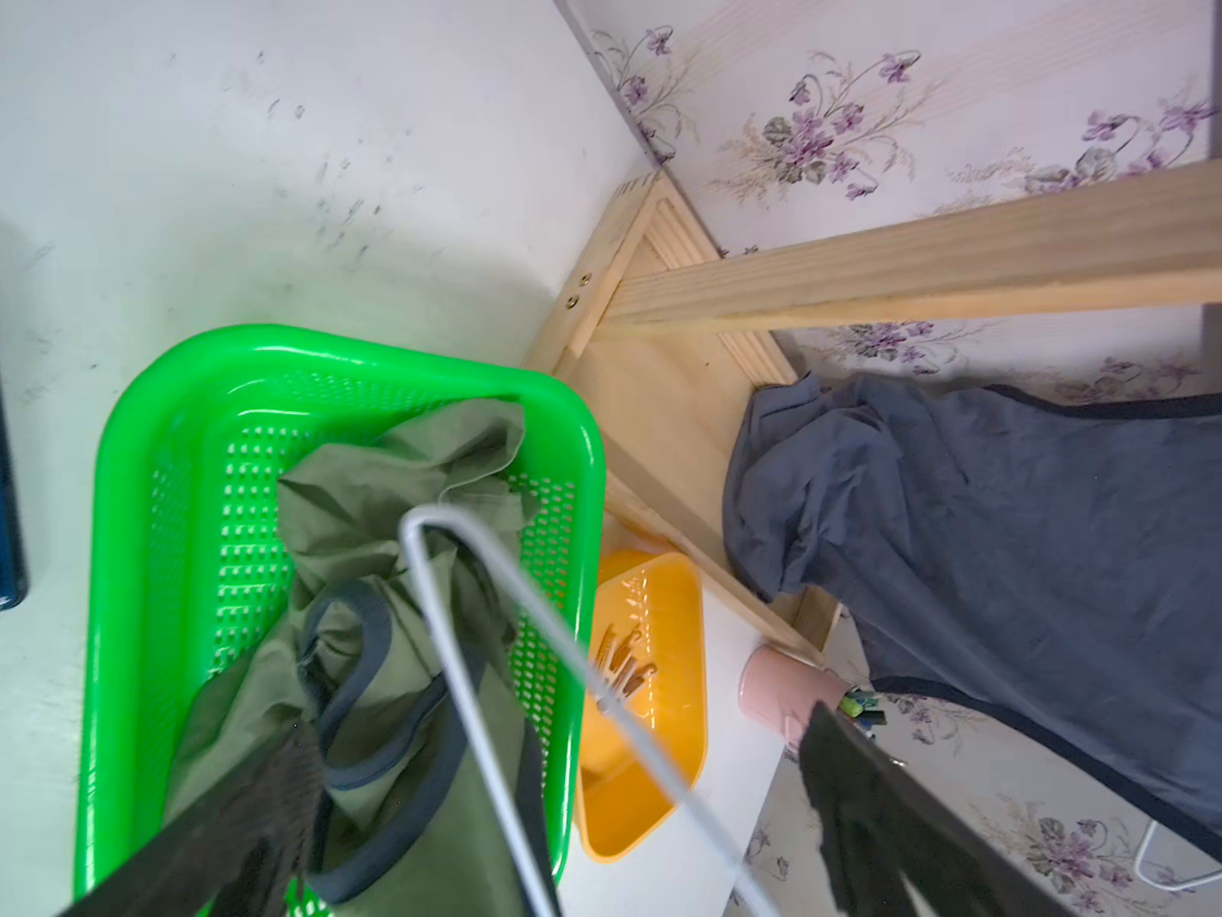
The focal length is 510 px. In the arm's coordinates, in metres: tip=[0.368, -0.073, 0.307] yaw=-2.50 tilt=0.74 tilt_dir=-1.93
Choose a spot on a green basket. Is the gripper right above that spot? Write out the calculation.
Green basket: at (185, 504)
Spot straight below the gripper: (295, 511)
Offset right in the picture ≈ -0.052 m
Offset up in the picture ≈ 0.008 m
Picture right, in the arm's axes = (cos(yaw), sin(yaw)) = (cos(-2.50), sin(-2.50)) = (-0.801, -0.598)
Picture up, in the arm's axes = (-sin(yaw), cos(yaw)) = (0.598, -0.801)
Move = offset right · picture right + offset up · picture up = -0.052 · (-0.801, -0.598) + 0.008 · (0.598, -0.801) = (0.046, 0.025) m
Goal = tip + move = (0.368, -0.073) + (0.046, 0.025) = (0.414, -0.048) m
Distance to move = √(0.046² + 0.025²) = 0.052 m
Lined up (within 0.02 m)? 0.052 ≥ 0.02, so no
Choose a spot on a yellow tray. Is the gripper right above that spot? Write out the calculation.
Yellow tray: at (648, 597)
Spot straight below the gripper: (295, 511)
Offset right in the picture ≈ 0.321 m
Offset up in the picture ≈ -0.128 m
Picture right, in the arm's axes = (cos(yaw), sin(yaw)) = (cos(-2.50), sin(-2.50)) = (-0.801, -0.598)
Picture up, in the arm's axes = (-sin(yaw), cos(yaw)) = (0.598, -0.801)
Move = offset right · picture right + offset up · picture up = 0.321 · (-0.801, -0.598) + (-0.128) · (0.598, -0.801) = (-0.334, -0.089) m
Goal = tip + move = (0.368, -0.073) + (-0.334, -0.089) = (0.034, -0.162) m
Distance to move = √((-0.334)² + (-0.089)²) = 0.346 m
Lined up (within 0.02 m)? 0.346 ≥ 0.02, so no
